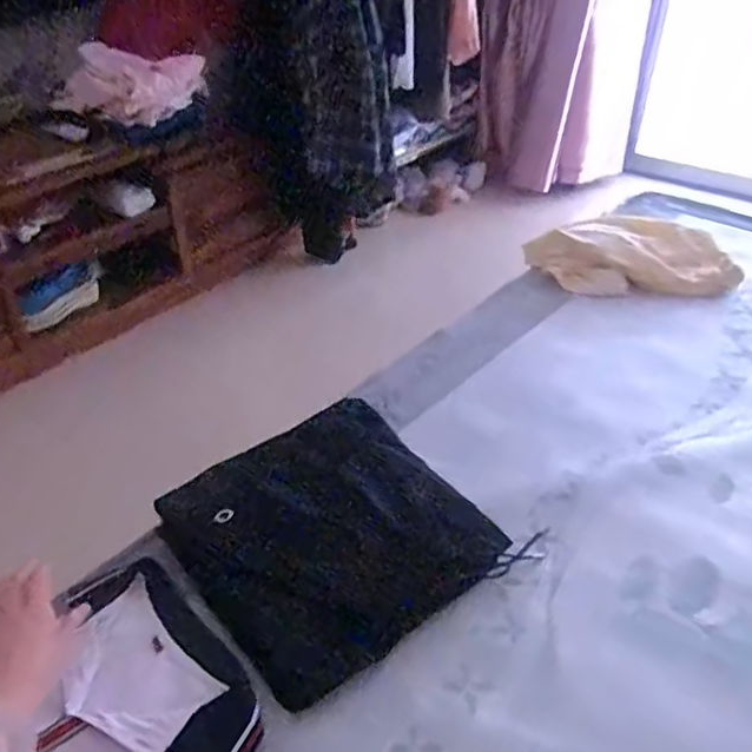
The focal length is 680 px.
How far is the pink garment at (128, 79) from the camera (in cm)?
160.1
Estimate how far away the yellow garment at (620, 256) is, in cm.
129.7
